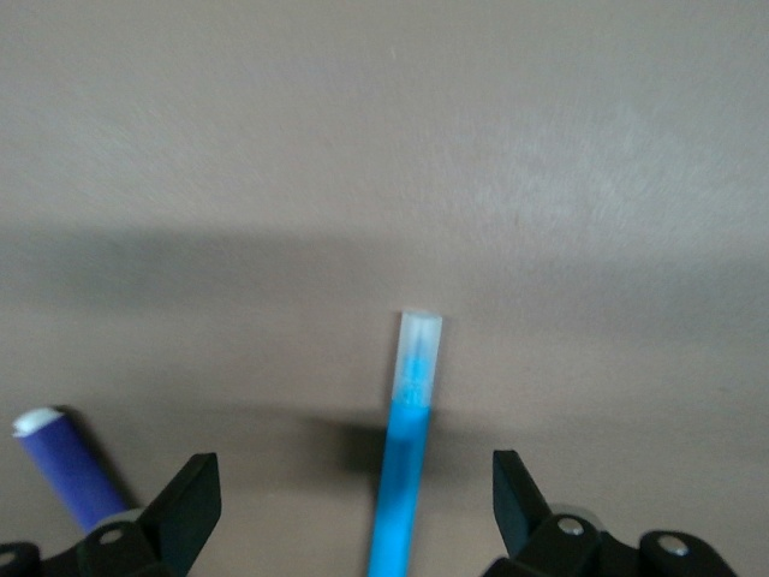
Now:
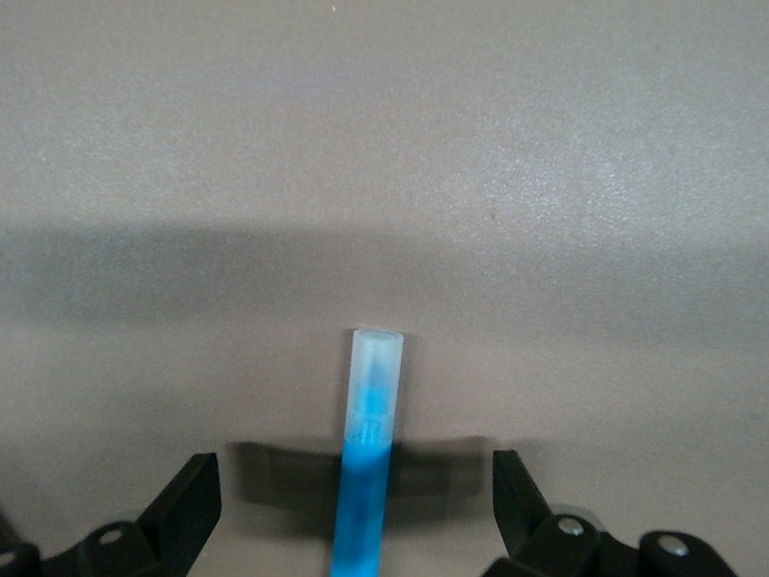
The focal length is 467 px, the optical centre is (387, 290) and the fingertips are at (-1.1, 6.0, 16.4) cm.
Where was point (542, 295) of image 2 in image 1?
[554, 286]
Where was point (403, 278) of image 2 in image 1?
[442, 270]
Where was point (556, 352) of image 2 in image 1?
[564, 334]
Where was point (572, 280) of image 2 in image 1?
[578, 275]
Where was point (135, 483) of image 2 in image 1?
[199, 439]
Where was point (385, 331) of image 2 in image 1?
[427, 313]
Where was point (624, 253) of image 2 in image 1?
[620, 254]
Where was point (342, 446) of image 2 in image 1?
[390, 409]
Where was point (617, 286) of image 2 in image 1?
[614, 281]
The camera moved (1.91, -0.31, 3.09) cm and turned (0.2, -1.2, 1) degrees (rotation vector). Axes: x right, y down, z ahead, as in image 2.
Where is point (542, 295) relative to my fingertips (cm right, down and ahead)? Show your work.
Same point in image 1: (554, 286)
Lens distortion: small
With the camera's turn undone = (554, 286) rotated by (-0.2, 1.2, -1) degrees = (565, 285)
Shift in x = 565 - 542 = 23 px
Pixels from centre = 565 - 387 = 178 px
Depth = (focal length * move right - pixels from centre * move ahead) / shift = (467 * 1.91 - 178 * 3.09) / 23 = (891.97 - 550.02) / 23 = 341.95 / 23 = 14.9 cm
Right of the camera = (x - centre x) * depth / focal length = (542 - 387) * 14.9 / 467 = 4.9 cm
Down from the camera = (y - centre y) * depth / focal length = (295 - 290) * 14.9 / 467 = 0.2 cm
Offset = (right, down, depth) - fingertips = (4.9, 0.2, 14.9) - (-1.1, 6.0, 16.4) = (6.0, -5.8, -1.5) cm
Would the fingertips close on that exact spot? no
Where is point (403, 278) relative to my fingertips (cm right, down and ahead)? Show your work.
Same point in image 1: (442, 270)
Lens distortion: small
With the camera's turn undone = (442, 270) rotated by (-0.2, 1.2, -1) degrees = (452, 271)
Shift in x = 452 - 403 = 49 px
Pixels from centre = 452 - 387 = 65 px
Depth = (focal length * move right - pixels from centre * move ahead) / shift = (467 * 1.91 - 65 * 3.09) / 49 = (891.97 - 200.85) / 49 = 691.12 / 49 = 14.1 cm
Right of the camera = (x - centre x) * depth / focal length = (403 - 387) * 14.1 / 467 = 0.5 cm
Down from the camera = (y - centre y) * depth / focal length = (278 - 290) * 14.1 / 467 = -0.4 cm
Offset = (right, down, depth) - fingertips = (0.5, -0.4, 14.1) - (-1.1, 6.0, 16.4) = (1.6, -6.4, -2.3) cm
Would the fingertips close on that exact spot? no
